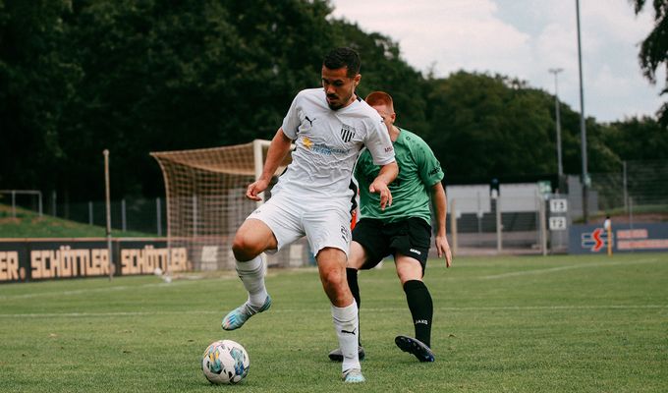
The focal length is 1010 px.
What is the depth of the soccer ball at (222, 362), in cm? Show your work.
Endpoints: (201, 362), (249, 362)
Physical size ~ 30.1 cm
Size in the image = 249 - 201 = 48 px
Distance = focal length * physical size / size in the image = 1010 * 30.1 / 48 = 633.4 cm
